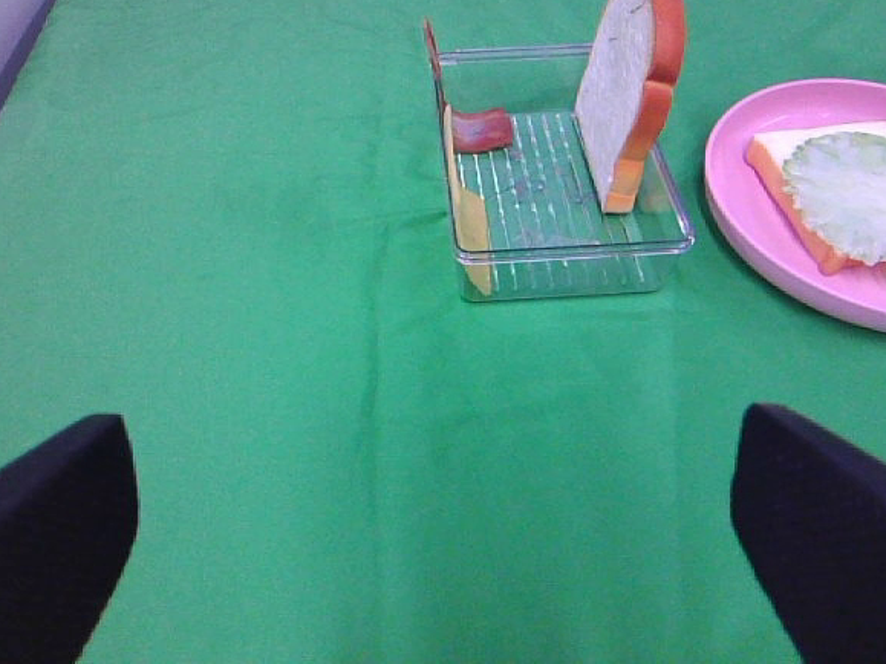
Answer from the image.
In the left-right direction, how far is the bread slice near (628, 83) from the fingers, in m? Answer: Roughly 0.119 metres right for the bread slice near (628, 83).
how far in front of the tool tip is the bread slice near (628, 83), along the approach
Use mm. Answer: 347 millimetres or so.
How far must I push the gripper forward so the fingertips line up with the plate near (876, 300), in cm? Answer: The plate near (876, 300): 29.5 centimetres.
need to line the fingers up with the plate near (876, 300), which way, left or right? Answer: Should be right.
